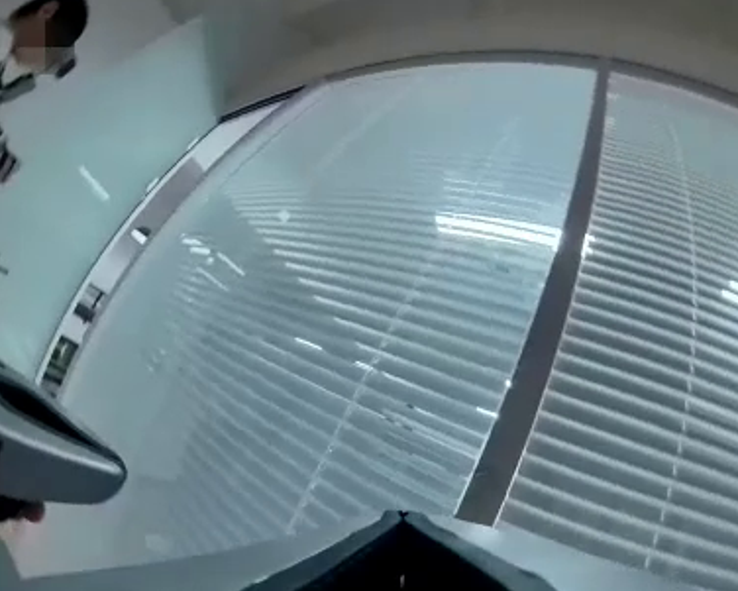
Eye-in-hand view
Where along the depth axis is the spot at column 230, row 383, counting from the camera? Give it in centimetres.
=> Approx. 39.8 cm
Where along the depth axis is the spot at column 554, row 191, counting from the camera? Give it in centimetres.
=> Approx. 38.1 cm
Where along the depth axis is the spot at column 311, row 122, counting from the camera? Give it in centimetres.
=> Approx. 87.2 cm
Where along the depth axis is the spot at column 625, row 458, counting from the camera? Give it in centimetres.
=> Approx. 17.4 cm
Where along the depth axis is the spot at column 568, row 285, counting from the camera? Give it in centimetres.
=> Approx. 29.1 cm
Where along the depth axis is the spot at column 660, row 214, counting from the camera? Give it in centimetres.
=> Approx. 29.6 cm
